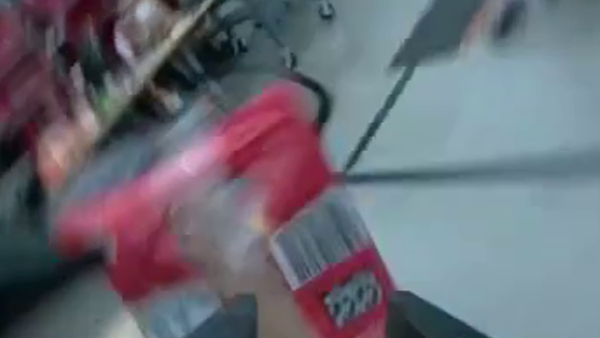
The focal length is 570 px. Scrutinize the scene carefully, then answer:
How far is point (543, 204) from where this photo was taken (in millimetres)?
1751

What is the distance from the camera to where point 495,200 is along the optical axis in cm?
187.8

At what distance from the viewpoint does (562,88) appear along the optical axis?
2.11 m

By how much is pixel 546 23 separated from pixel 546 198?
3.408 feet

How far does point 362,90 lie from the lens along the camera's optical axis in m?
3.00

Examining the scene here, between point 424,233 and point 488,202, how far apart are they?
23.1 cm

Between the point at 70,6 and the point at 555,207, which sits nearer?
the point at 555,207

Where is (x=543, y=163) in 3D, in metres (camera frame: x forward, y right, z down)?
(1.880, 0.780, -0.012)

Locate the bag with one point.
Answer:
(247, 265)

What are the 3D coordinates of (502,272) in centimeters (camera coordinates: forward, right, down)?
(163.7, 57.7, 29.9)

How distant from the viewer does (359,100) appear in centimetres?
294.4

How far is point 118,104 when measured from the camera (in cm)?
310.5

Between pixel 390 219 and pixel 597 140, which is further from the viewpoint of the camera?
pixel 390 219

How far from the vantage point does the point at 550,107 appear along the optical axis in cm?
206.4

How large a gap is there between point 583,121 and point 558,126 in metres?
0.08

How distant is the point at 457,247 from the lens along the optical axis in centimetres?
180.9

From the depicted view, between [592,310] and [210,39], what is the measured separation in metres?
2.79

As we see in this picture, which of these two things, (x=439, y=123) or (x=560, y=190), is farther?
(x=439, y=123)
